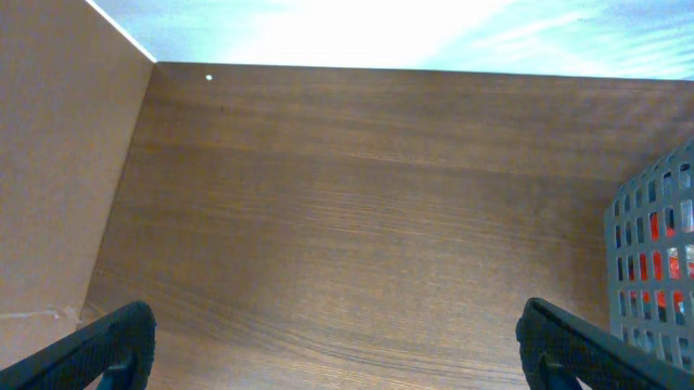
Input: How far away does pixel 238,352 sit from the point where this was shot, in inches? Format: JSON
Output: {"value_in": 18.4}
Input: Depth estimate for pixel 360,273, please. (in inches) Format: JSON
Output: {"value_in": 18.5}
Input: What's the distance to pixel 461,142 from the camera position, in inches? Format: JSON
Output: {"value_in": 19.5}
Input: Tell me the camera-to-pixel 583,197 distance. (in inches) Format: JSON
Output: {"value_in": 17.9}
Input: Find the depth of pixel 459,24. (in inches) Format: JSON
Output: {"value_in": 17.0}
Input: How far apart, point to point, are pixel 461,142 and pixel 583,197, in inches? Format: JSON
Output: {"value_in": 6.8}
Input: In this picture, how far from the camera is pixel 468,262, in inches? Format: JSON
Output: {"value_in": 17.9}
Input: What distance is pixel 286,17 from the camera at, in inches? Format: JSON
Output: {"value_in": 18.2}
